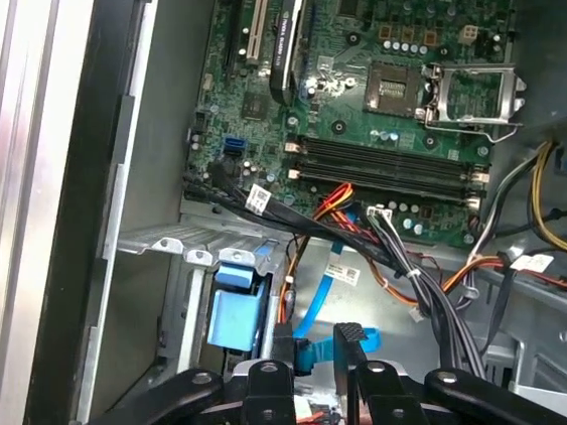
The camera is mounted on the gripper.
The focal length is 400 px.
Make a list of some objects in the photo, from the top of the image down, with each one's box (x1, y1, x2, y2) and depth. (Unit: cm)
- metal CPU socket bracket: [416, 63, 527, 143]; 30.5 cm
- black cable bundle: [185, 162, 395, 269]; 25.9 cm
- black cable bundle: [367, 217, 485, 379]; 23.5 cm
- blue plastic latch: [254, 240, 278, 257]; 24.0 cm
- black cable bundle: [480, 253, 517, 356]; 24.9 cm
- blue plastic latch: [215, 264, 255, 289]; 18.7 cm
- blue plastic latch: [207, 285, 264, 351]; 19.1 cm

